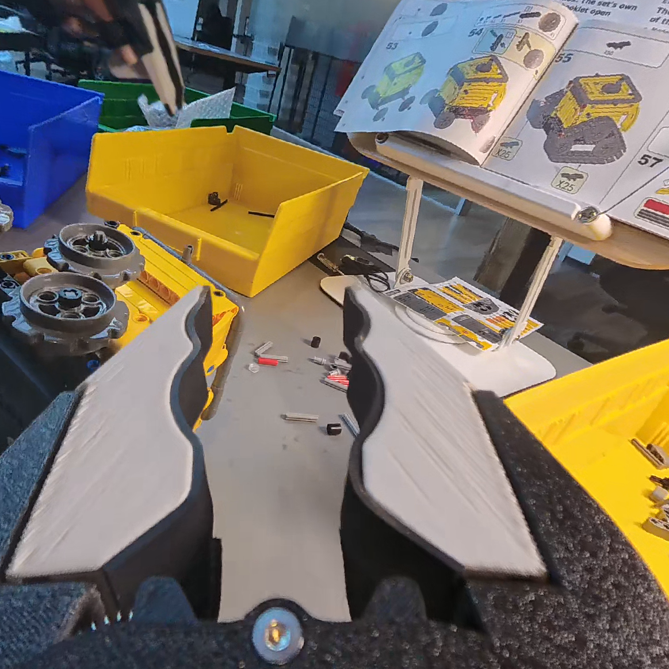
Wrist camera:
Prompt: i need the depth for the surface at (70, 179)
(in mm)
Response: Approximately 553 millimeters

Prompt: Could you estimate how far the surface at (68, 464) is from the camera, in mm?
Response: Approximately 72 millimeters

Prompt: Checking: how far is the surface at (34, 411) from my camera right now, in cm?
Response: Approximately 16 centimeters

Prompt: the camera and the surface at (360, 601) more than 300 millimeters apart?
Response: No

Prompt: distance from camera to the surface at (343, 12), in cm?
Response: Approximately 483 centimeters

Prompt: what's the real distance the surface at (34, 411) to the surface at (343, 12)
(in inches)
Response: Approximately 226 inches

